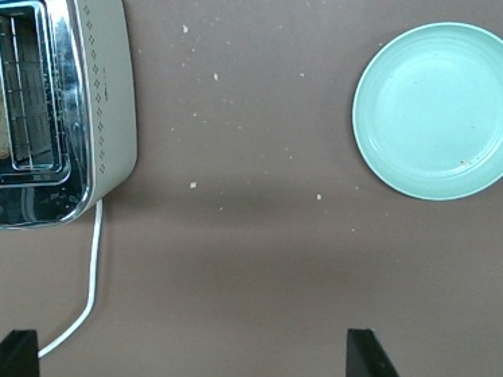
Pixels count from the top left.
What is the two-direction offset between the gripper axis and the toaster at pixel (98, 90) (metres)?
It's 0.108 metres to the left and 0.082 metres up.
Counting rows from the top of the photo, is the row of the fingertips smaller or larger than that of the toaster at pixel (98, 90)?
The row number is larger for the fingertips.
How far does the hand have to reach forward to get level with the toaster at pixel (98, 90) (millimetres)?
Estimated 321 millimetres.
